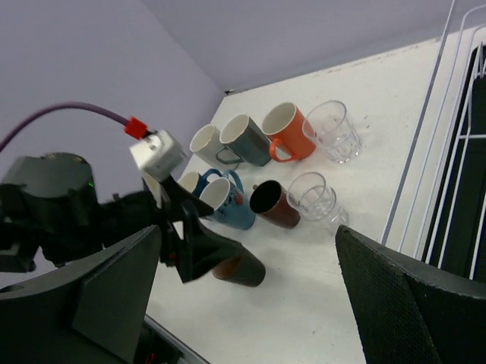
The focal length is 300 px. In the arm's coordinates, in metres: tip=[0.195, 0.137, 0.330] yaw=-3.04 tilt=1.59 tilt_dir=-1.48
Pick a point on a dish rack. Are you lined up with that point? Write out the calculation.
Dish rack: at (436, 225)
Spot straight below the gripper: (420, 346)
Error right in the picture ≈ 0.071 m
Error up in the picture ≈ 0.104 m
Picture right, in the arm's axes = (cos(yaw), sin(yaw)) = (cos(-3.04), sin(-3.04)) = (-0.995, -0.101)
Picture up, in the arm's axes = (-sin(yaw), cos(yaw)) = (0.101, -0.995)
Move = error right · picture right + error up · picture up = 0.071 · (-0.995, -0.101) + 0.104 · (0.101, -0.995) = (-0.060, -0.111) m
Target = tip + move = (0.195, 0.137) + (-0.060, -0.111) = (0.135, 0.026) m
Distance to move = √((-0.060)² + (-0.111)²) = 0.126 m
Lined up (within 0.02 m)? 0.126 ≥ 0.02, so no
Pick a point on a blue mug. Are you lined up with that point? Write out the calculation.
Blue mug: at (226, 197)
Spot straight below the gripper: (420, 346)
Error right in the picture ≈ -0.219 m
Error up in the picture ≈ 0.261 m
Picture right, in the arm's axes = (cos(yaw), sin(yaw)) = (cos(-3.04), sin(-3.04)) = (-0.995, -0.101)
Picture up, in the arm's axes = (-sin(yaw), cos(yaw)) = (0.101, -0.995)
Move = error right · picture right + error up · picture up = -0.219 · (-0.995, -0.101) + 0.261 · (0.101, -0.995) = (0.244, -0.238) m
Target = tip + move = (0.195, 0.137) + (0.244, -0.238) = (0.439, -0.101) m
Distance to move = √(0.244² + (-0.238)²) = 0.341 m
Lined up (within 0.02 m)? 0.341 ≥ 0.02, so no
